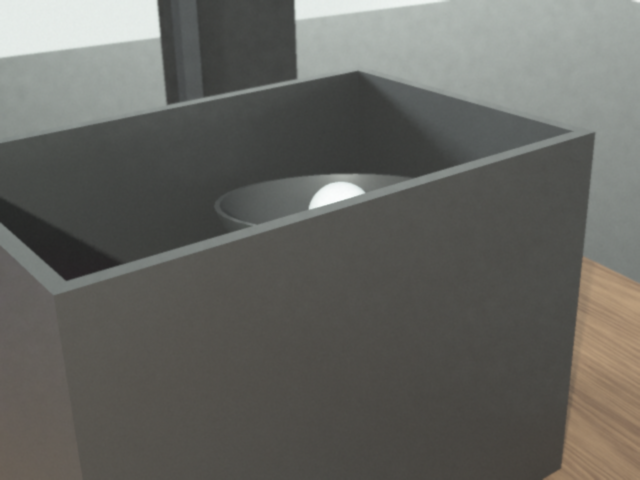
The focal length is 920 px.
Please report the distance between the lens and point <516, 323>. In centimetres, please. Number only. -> 49.9
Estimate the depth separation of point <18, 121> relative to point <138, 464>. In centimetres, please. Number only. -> 319.0
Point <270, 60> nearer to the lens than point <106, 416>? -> no
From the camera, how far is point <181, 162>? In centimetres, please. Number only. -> 56.5
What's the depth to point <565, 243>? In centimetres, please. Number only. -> 50.3
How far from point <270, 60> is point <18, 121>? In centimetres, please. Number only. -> 128.7
